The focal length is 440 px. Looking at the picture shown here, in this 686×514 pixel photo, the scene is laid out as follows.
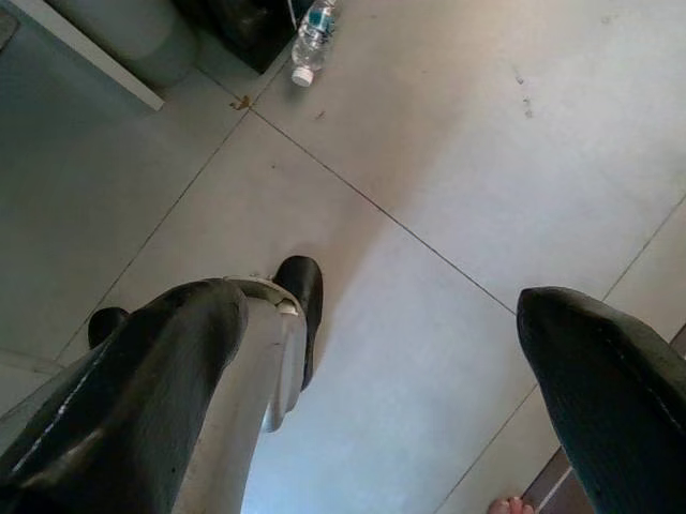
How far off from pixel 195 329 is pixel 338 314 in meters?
0.56

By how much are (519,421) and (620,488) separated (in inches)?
24.94

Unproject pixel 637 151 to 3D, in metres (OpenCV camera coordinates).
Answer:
(0.430, -0.151, 0.621)

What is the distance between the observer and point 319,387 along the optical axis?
63.7 cm

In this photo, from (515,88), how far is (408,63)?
15.8 centimetres

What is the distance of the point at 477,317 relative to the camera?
0.62m

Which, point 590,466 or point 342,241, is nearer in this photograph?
point 590,466

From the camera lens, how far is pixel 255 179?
2.063 ft

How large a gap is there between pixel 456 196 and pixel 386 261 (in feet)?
0.45

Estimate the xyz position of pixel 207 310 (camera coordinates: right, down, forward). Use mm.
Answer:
(-26, 11, 84)

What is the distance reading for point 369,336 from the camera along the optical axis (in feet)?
2.06

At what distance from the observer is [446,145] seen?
0.62 meters

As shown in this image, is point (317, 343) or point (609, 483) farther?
point (317, 343)

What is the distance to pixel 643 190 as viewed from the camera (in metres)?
0.62

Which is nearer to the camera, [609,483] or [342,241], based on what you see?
[609,483]

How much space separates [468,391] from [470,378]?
19 mm

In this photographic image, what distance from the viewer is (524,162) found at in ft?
2.04

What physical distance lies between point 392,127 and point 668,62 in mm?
413

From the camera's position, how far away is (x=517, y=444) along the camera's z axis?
62.7 cm

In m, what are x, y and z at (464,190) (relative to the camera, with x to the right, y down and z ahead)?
(0.177, -0.093, 0.620)

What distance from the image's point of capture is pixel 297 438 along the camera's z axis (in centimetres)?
64.1
